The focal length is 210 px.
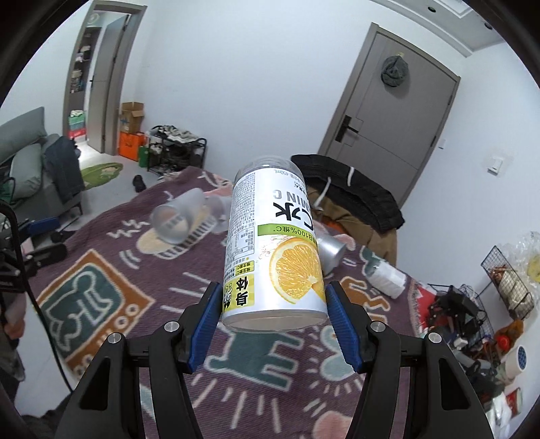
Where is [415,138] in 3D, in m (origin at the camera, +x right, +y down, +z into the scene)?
(1.160, -0.760, 1.280)

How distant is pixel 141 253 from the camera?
33.9cm

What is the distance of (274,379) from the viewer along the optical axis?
0.247 meters

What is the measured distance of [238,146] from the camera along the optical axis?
1.791 m

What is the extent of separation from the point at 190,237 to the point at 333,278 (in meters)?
0.334

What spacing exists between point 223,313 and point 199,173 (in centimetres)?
57.3

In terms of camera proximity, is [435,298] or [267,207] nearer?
[267,207]

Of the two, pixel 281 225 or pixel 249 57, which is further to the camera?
pixel 249 57

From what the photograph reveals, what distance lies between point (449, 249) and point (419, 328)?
0.724 meters

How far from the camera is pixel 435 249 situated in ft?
3.100

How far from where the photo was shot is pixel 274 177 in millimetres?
137

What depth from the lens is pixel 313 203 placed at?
0.744 meters

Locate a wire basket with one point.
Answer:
(506,284)

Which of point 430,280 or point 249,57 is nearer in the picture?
point 430,280

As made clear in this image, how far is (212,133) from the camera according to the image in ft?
5.874

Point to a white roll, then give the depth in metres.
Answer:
(386, 275), 0.443 metres

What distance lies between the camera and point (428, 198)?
3.924 feet

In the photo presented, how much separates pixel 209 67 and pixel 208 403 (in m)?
2.226

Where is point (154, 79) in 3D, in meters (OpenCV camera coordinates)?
(-1.350, -1.732, 1.583)
